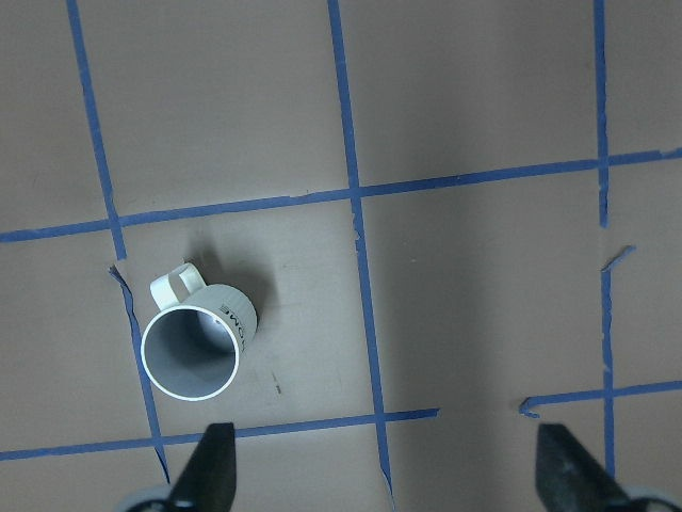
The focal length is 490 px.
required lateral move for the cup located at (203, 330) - Left
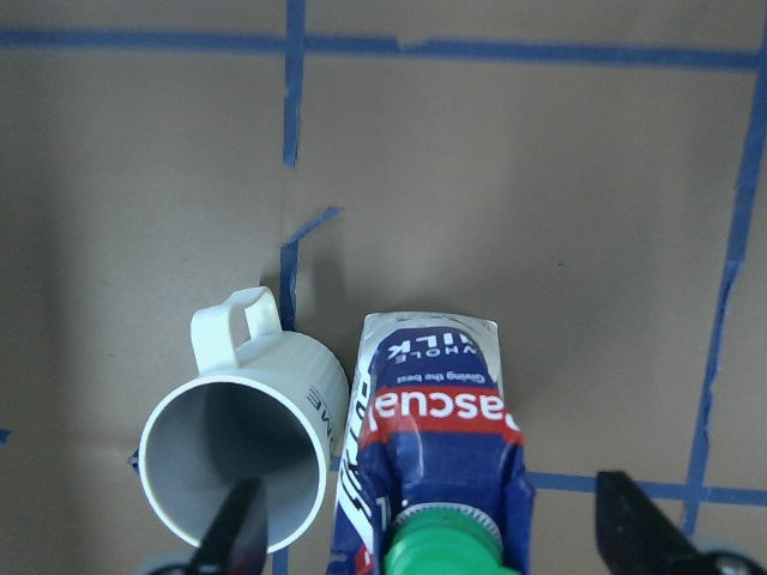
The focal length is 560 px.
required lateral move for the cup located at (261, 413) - Left
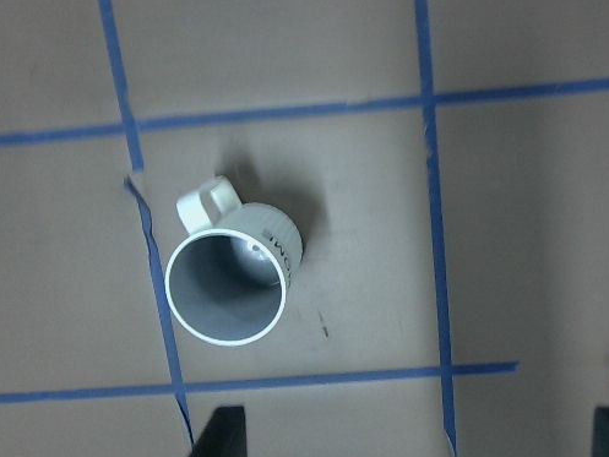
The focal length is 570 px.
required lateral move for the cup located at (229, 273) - Left
